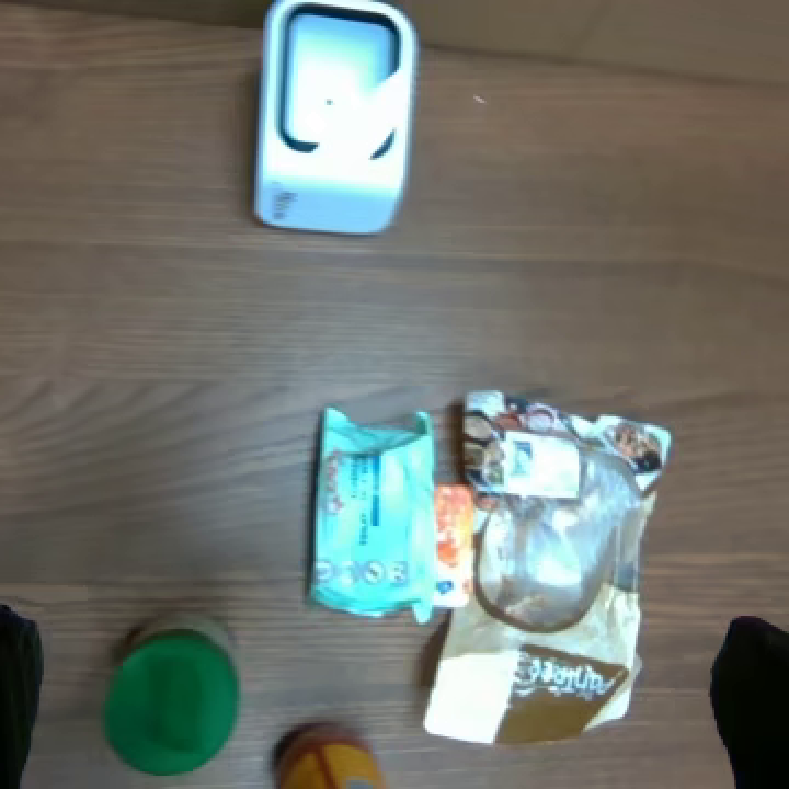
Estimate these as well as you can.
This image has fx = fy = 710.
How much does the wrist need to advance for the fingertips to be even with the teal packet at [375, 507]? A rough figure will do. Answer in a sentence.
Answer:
In the pointing direction, the distance still to close between the jaws and the teal packet at [375, 507] is 29cm.
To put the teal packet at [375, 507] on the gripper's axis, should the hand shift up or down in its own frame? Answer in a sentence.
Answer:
To aim directly at the teal packet at [375, 507], the end effector must shift, in its own frame, down.
